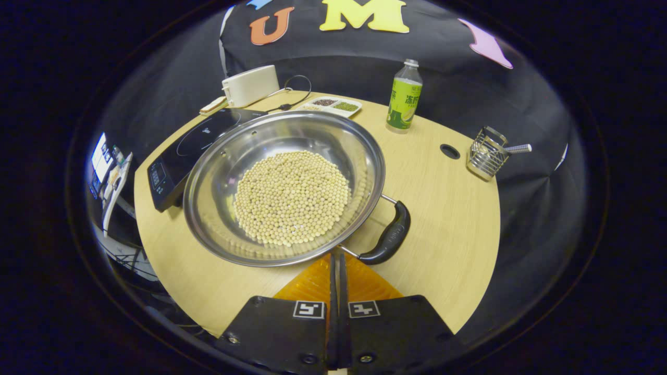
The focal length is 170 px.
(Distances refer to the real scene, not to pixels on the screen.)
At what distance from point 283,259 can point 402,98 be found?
37.2 centimetres

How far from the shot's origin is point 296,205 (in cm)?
21.5

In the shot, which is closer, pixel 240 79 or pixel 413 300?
pixel 413 300

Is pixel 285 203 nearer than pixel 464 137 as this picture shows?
Yes

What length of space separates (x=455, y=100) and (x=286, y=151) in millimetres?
578

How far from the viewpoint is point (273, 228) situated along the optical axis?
7.63 inches

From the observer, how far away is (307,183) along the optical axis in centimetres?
23.1

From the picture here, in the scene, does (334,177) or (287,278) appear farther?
(334,177)

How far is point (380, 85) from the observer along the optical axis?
488mm

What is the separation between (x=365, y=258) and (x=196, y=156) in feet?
1.204

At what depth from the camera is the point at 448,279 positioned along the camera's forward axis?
0.156 metres

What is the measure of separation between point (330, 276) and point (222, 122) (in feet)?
1.502

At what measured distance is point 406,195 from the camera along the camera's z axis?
248mm

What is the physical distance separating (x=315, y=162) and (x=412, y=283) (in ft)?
0.774

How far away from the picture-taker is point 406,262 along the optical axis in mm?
181

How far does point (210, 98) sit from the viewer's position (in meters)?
0.551

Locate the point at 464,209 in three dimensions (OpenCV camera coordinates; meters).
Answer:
(0.221, 0.035, 0.222)

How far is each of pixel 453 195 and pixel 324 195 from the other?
225mm

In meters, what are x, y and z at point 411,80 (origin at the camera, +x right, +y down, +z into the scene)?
(0.155, -0.253, 0.238)

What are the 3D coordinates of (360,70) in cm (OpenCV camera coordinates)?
(9.6, -52.0, 46.8)

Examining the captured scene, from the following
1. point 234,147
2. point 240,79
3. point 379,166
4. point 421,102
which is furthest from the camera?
point 421,102

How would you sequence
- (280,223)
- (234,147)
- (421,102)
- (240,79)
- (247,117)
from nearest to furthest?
(280,223) → (234,147) → (247,117) → (240,79) → (421,102)

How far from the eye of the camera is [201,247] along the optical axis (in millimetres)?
190
